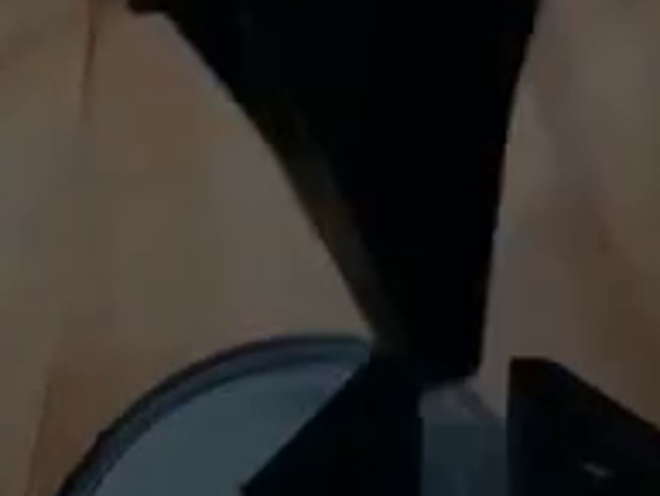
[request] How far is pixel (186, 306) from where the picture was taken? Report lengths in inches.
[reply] 10.8
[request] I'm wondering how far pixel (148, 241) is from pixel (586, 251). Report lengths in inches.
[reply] 4.5
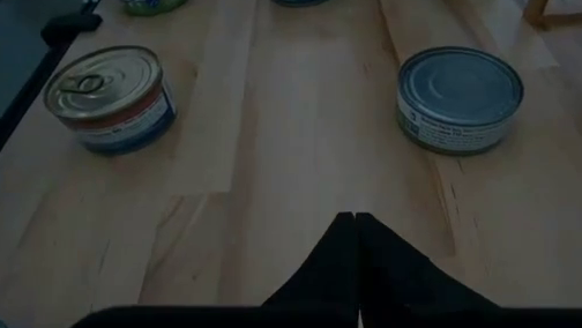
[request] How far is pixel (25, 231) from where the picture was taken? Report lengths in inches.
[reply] 10.3
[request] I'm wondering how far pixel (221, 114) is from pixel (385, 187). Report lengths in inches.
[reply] 5.8
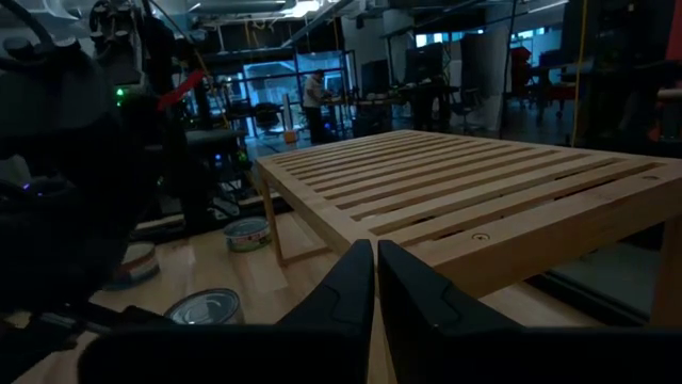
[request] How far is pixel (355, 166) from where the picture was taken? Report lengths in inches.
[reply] 14.4
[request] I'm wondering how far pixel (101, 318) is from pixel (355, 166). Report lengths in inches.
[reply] 9.8
